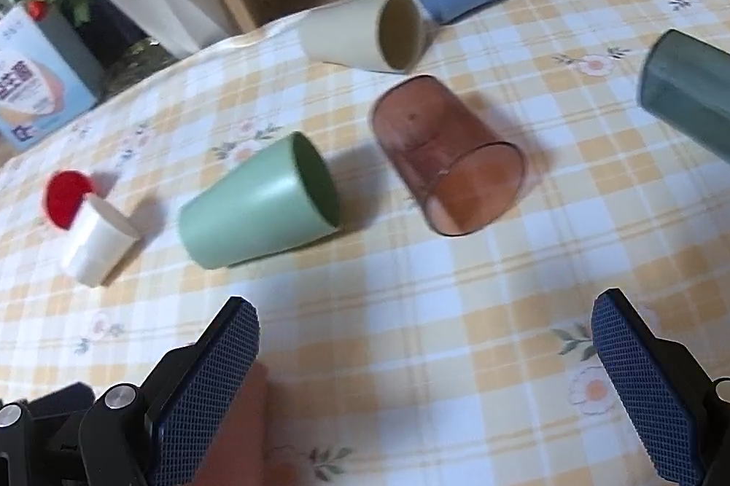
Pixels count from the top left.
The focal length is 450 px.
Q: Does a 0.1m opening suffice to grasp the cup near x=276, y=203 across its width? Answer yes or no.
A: Yes
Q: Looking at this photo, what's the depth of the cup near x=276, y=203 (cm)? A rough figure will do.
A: Around 26cm
